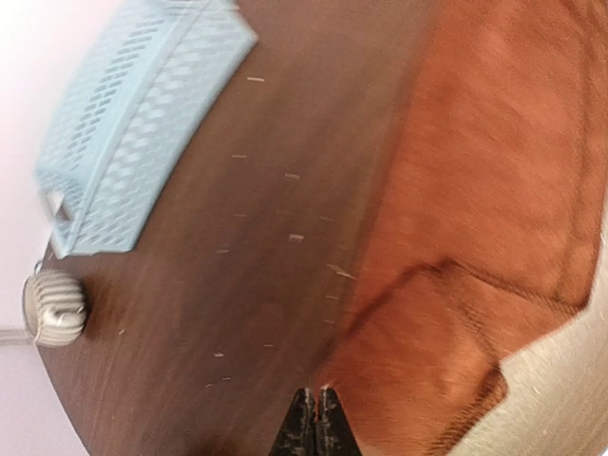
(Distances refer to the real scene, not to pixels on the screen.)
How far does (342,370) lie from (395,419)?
43 mm

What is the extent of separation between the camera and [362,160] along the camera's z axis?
22.4 cm

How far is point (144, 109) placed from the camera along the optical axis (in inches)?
9.17

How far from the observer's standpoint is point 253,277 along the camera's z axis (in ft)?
0.815

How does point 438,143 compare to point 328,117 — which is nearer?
point 438,143

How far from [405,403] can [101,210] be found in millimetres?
289

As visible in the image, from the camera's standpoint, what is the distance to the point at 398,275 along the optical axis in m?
0.198

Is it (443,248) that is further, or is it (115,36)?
(115,36)

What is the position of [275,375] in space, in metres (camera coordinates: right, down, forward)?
(-0.029, 0.107, 0.230)

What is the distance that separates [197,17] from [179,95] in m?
0.073

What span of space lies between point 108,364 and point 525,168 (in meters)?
0.466

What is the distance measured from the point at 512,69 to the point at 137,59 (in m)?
0.443

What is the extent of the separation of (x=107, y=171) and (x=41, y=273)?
0.697 ft

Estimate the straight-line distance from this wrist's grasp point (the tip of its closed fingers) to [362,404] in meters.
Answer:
0.086

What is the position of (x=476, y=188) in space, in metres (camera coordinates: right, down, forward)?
(0.108, -0.032, 0.189)

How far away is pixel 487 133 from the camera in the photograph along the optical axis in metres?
0.189

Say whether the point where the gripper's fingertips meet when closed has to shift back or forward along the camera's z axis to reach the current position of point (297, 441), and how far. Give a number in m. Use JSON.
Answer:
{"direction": "back", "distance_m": 0.028}

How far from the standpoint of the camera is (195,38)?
8.98 inches

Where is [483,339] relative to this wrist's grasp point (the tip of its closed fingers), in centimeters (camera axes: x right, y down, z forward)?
(9.8, 0.6, 6.8)

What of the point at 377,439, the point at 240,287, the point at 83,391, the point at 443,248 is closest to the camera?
the point at 377,439

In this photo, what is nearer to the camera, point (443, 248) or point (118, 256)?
point (443, 248)

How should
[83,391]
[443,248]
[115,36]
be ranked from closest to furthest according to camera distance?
[443,248]
[115,36]
[83,391]

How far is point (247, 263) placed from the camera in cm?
25.2

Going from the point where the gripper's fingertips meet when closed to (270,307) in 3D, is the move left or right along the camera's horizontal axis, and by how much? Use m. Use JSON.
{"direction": "left", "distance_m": 0.033}

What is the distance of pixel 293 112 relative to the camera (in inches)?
9.96

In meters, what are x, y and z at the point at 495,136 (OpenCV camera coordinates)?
(0.125, -0.069, 0.187)

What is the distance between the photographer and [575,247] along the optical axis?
15.7 centimetres
